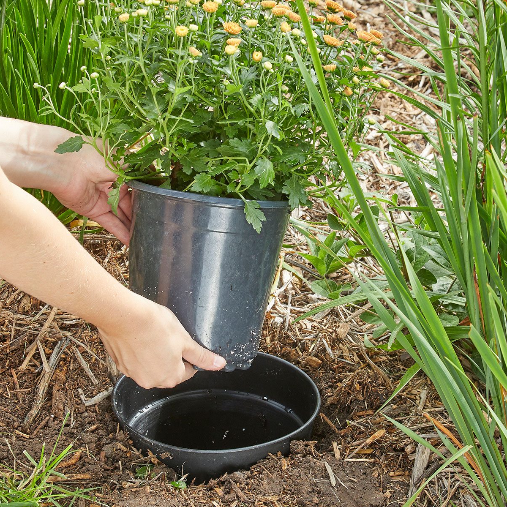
distance camera the black plastic nursery pot seen at (x=221, y=416)
Use inches.
=> approx. 43.2 inches
Give me the range from the camera to the spot at (x=159, y=255). Use inches.
=> approx. 34.7 inches
depth from camera for the spot at (x=53, y=61)
Use inches.
=> approx. 43.5 inches
